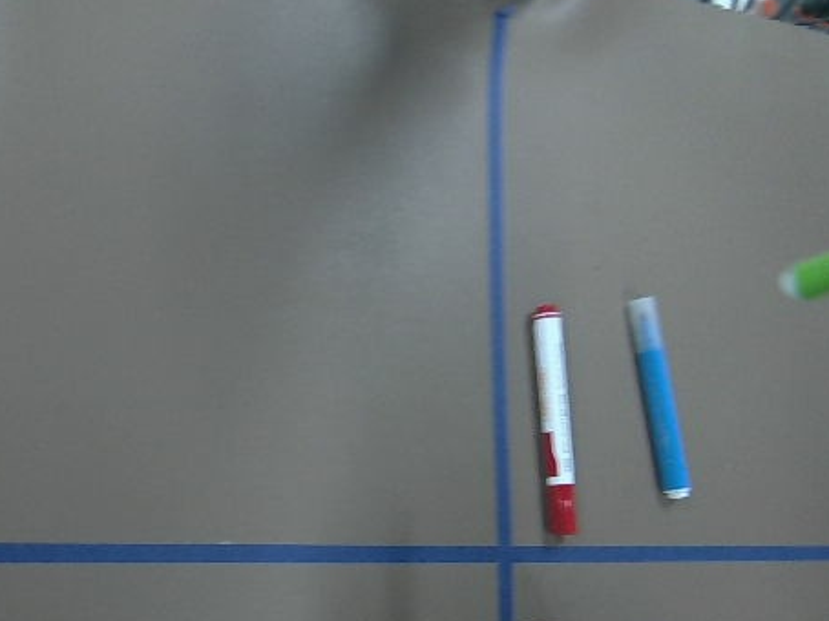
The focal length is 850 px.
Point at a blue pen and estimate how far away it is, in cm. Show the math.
Position in the image: (640, 309)
Edge pixels: (640, 298), (677, 497)
Apparent size = sqrt((677 - 640)^2 + (497 - 298)^2) = 202 px
Physical size: about 13.3 cm
Distance from the camera = focal length * physical size / apparent size = 850 * 13.3 / 202 = 56.0 cm
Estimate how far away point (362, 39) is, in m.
0.533
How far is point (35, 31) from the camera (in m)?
0.471
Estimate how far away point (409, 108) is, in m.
0.537
